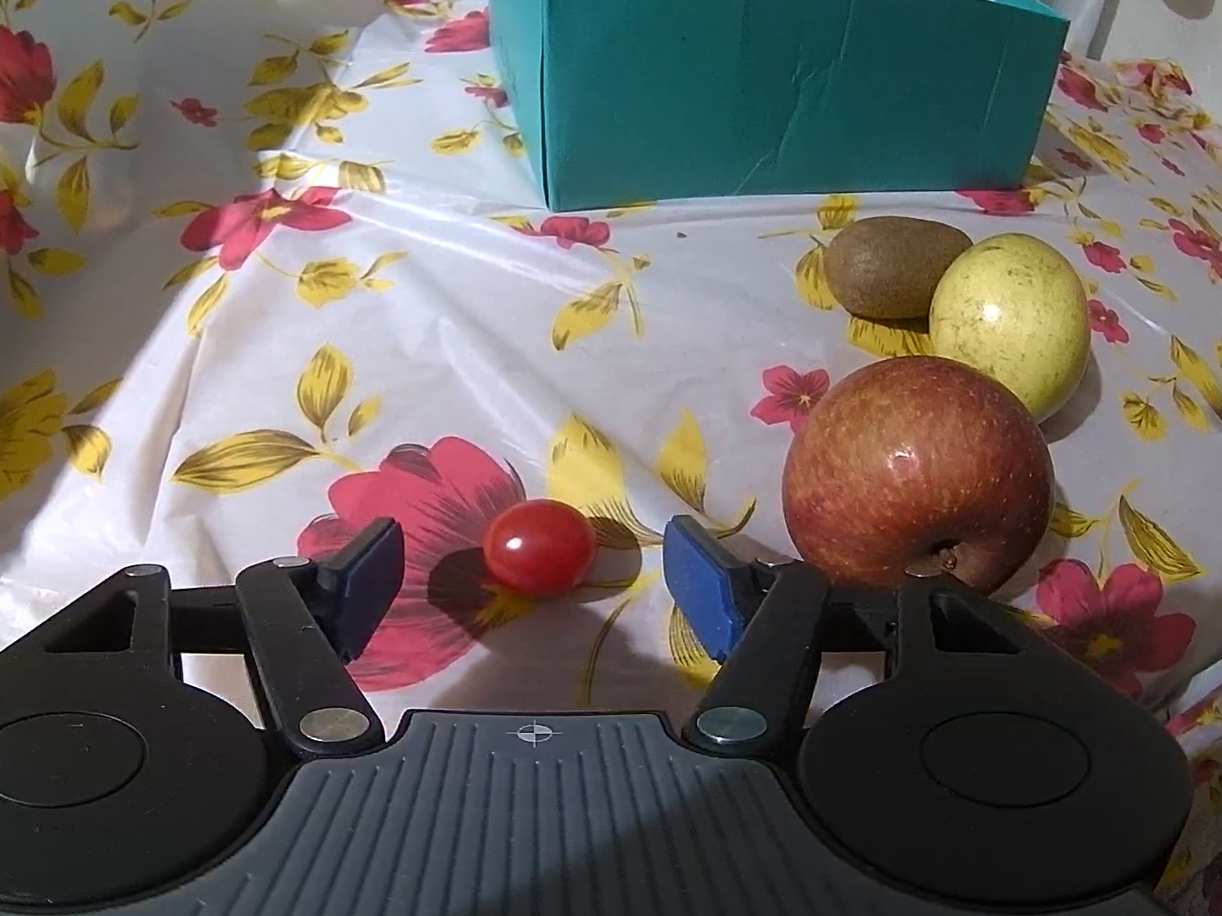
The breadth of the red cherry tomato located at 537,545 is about 2.6 cm.
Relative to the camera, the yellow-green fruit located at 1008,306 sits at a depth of 16.6 cm.
